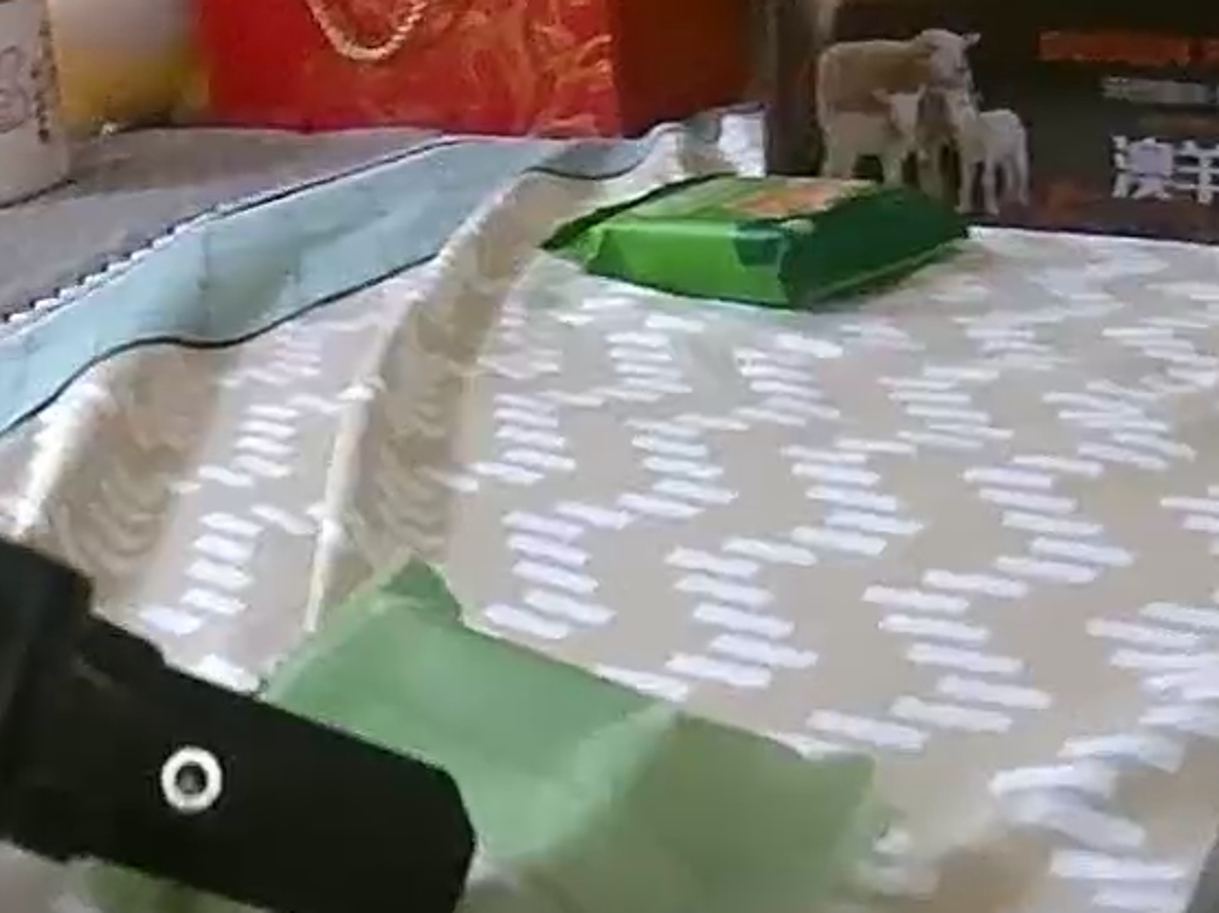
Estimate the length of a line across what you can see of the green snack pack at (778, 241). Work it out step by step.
Physical span ≈ 9.8 cm
Edges: (552, 236), (954, 245)
Apparent span = sqrt((954 - 552)^2 + (245 - 236)^2) = 402 px
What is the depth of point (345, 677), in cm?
19.4
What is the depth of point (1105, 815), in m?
0.18
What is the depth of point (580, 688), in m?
0.18
